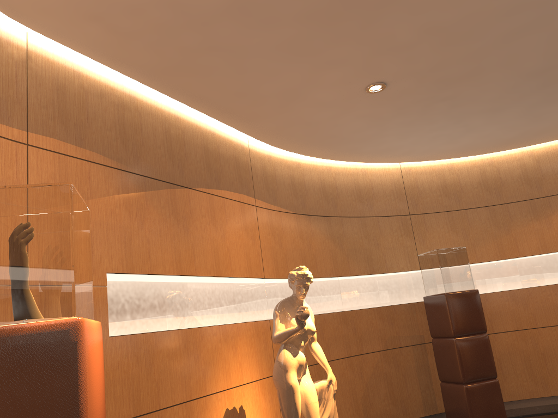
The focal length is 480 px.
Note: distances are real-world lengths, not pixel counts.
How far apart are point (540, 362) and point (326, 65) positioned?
483cm

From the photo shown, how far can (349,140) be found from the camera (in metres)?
5.47

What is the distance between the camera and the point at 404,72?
4078 millimetres

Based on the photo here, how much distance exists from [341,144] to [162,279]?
286 cm

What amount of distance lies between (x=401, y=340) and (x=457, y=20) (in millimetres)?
3923

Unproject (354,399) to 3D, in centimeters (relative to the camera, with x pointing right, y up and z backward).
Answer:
(84, -214, -541)

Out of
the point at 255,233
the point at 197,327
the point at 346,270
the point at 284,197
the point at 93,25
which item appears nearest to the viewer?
the point at 93,25

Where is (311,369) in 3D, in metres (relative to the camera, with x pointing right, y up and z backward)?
(0.34, -1.69, -5.08)

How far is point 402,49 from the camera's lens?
372 cm

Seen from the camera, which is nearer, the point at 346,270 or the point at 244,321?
the point at 244,321

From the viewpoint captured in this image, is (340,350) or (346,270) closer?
(340,350)

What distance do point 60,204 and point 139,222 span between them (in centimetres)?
172

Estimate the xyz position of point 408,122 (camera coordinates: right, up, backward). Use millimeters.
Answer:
(1390, 928, -5191)

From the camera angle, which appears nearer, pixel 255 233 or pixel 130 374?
pixel 130 374

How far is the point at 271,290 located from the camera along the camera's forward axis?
4.86 meters

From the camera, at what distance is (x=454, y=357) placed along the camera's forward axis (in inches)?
207

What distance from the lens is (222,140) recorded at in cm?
470

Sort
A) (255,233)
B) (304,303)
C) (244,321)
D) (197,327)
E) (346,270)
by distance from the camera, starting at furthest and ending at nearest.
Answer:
(346,270) > (255,233) > (244,321) > (304,303) > (197,327)

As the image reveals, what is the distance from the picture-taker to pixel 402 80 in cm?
421

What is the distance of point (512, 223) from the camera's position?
6.52 metres

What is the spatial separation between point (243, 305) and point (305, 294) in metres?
0.71

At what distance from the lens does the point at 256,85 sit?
3966 mm

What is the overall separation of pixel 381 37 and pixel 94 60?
206 cm
